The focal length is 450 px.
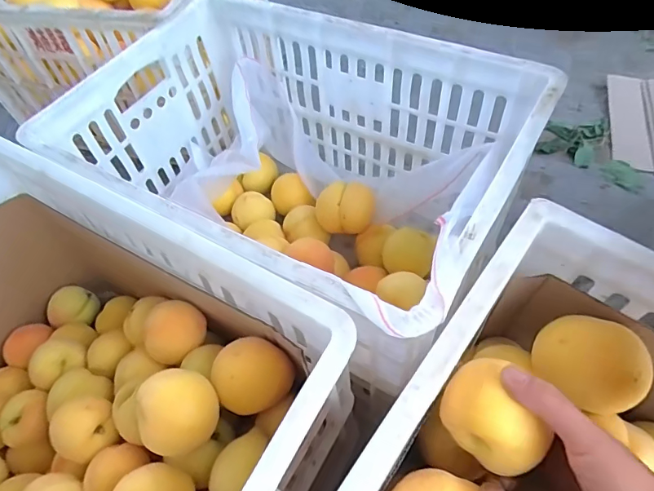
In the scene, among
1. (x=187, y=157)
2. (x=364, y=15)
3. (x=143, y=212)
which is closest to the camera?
(x=143, y=212)

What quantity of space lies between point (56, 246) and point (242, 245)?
1.269 ft

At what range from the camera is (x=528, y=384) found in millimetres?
299

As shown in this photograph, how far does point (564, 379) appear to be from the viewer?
1.227 feet

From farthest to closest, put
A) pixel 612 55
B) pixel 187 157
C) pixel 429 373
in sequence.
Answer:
pixel 612 55
pixel 187 157
pixel 429 373

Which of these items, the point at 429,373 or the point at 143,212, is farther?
the point at 143,212

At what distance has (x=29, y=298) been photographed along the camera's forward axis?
620mm

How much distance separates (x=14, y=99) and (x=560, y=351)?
100.9 centimetres

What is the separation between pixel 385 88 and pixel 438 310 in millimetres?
371

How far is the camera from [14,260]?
1.886ft

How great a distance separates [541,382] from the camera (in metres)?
0.296

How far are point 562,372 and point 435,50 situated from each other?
0.367 meters

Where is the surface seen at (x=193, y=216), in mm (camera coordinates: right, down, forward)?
(-121, -26, 407)

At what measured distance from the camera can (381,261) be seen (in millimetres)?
629

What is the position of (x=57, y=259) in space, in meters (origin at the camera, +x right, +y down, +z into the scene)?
(-0.381, 0.020, 0.626)

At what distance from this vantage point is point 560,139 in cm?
82.1

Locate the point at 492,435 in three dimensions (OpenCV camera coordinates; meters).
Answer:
(0.106, 0.121, 0.299)

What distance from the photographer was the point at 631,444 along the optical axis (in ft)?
1.215

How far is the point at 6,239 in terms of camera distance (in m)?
0.551

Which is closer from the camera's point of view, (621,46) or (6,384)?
(6,384)

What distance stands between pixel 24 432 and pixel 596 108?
1.014 m

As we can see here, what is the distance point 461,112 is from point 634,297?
296 millimetres

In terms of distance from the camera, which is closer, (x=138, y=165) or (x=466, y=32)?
(x=138, y=165)
